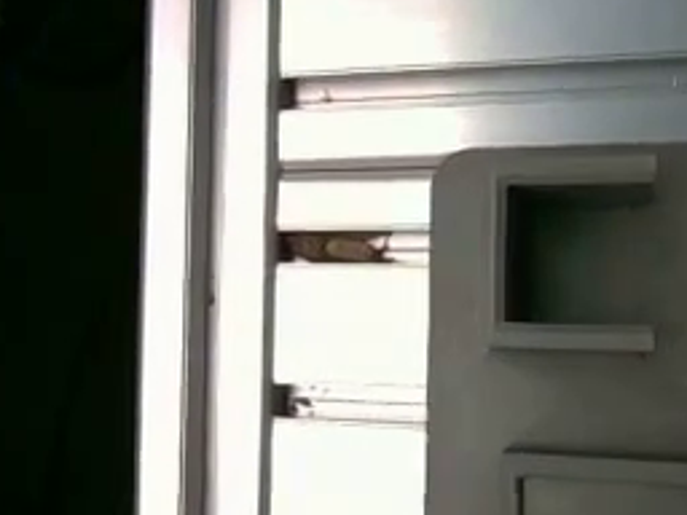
1. How far back from the lens is the spot at pixel (589, 52)? [centimetres] Reply in plain English.
Around 24.2 cm.
2. What's the distance to the spot at pixel (344, 508) from the camera position? [centimetres] Reply in plain English.
Roughly 24.4 cm from the viewpoint.
3. Find the depth of the spot at pixel (428, 135). [centimetres] Reply in plain English.
Approximately 24.9 cm.
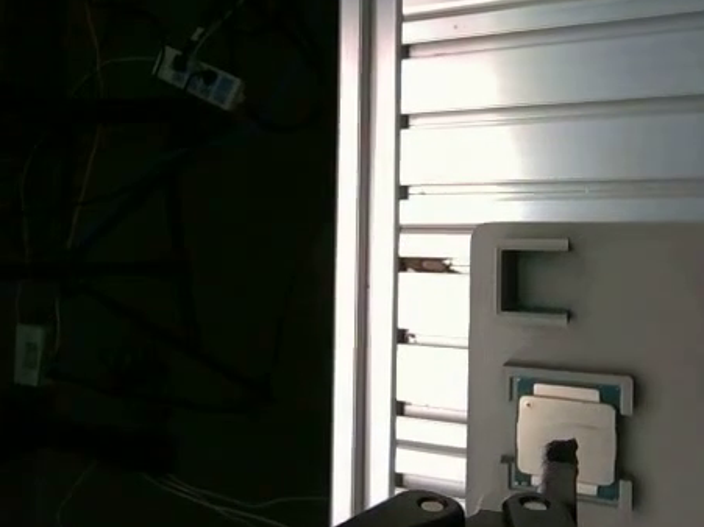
4. How far back from the lens is the plate at (672, 301)? [centimetres] Reply in plain English.
Around 27.9 cm.
5. What's the distance to the spot at pixel (38, 381) from the camera position? [centimetres] Reply in plain English.
Roughly 128.6 cm from the viewpoint.
6. Find the depth of the spot at pixel (42, 393). [centimetres] Reply in plain English.
Approximately 128.3 cm.
